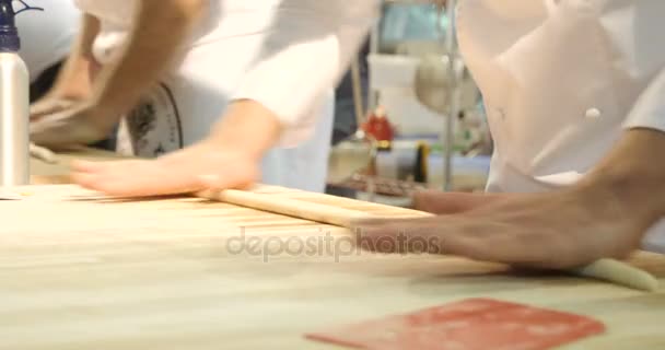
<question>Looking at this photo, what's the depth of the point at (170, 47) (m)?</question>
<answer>1.791 m</answer>
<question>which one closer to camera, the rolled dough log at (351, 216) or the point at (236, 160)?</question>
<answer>The rolled dough log at (351, 216)</answer>
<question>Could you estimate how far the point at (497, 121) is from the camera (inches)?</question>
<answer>57.8 in</answer>
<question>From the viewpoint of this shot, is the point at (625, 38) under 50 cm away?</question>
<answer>No</answer>
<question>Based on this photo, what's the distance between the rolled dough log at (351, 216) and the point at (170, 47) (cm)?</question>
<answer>64.1 cm</answer>
